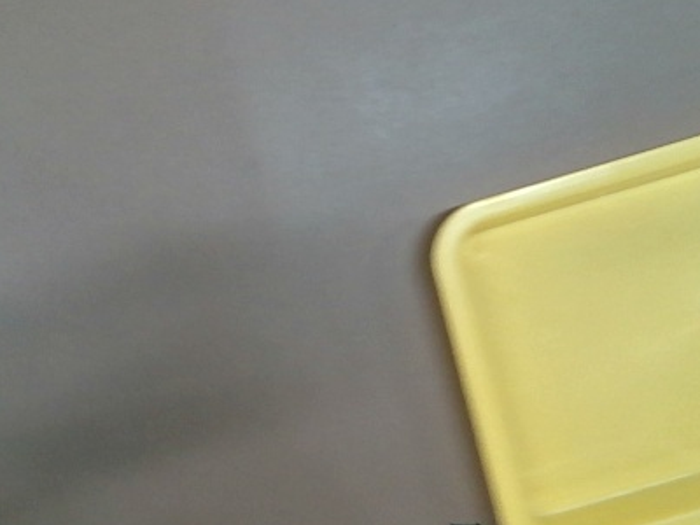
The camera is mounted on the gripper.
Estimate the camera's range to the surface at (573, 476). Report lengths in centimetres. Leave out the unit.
49.9

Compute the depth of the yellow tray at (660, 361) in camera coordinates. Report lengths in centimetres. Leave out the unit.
49.4

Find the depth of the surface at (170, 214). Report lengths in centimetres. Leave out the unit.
45.2

